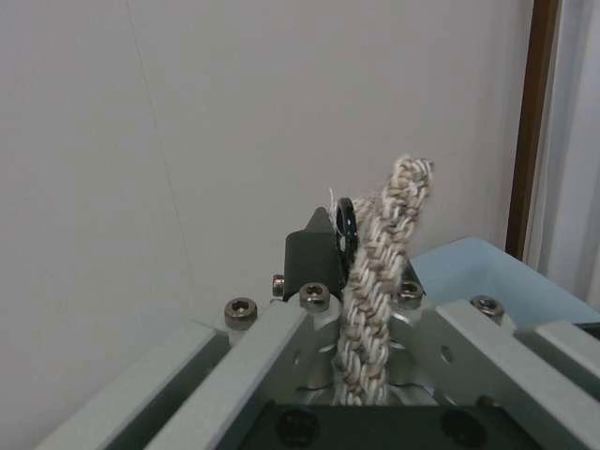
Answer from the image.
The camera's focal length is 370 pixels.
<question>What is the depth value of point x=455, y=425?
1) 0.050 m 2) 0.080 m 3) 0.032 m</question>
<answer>2)</answer>
